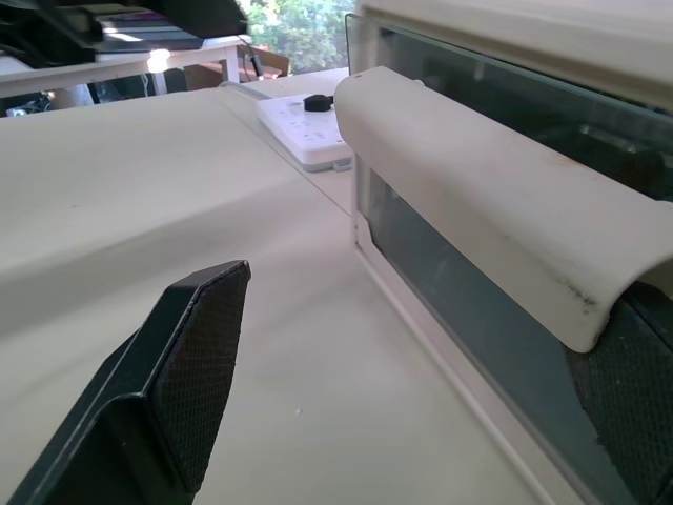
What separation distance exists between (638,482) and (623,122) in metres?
0.085

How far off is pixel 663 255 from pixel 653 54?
0.053 meters

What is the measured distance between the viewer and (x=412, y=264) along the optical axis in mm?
247

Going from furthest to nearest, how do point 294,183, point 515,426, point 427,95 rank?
point 294,183 > point 515,426 > point 427,95

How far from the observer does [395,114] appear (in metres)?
0.133

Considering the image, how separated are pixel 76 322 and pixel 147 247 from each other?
0.088 metres

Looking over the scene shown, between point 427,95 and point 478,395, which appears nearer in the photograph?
point 427,95

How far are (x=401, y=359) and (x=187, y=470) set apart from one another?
0.652 feet

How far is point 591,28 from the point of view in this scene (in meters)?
0.103

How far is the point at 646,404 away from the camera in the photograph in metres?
0.065

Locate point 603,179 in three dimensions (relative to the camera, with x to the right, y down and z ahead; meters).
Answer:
(0.060, -0.016, 0.090)

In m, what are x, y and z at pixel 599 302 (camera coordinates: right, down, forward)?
(0.048, 0.009, 0.073)

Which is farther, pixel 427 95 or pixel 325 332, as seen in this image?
pixel 325 332

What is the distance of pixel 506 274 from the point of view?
9.6 cm

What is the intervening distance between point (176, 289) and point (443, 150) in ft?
0.254

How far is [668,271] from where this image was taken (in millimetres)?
73

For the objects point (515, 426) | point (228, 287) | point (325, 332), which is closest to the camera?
point (228, 287)

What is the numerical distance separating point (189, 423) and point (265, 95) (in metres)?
0.647

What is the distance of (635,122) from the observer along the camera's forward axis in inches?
4.07

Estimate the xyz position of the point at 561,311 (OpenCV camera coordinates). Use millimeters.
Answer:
(45, 12, 81)

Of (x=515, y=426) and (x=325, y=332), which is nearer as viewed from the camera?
(x=515, y=426)

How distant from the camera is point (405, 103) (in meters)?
0.136

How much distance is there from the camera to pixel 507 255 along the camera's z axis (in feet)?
0.303
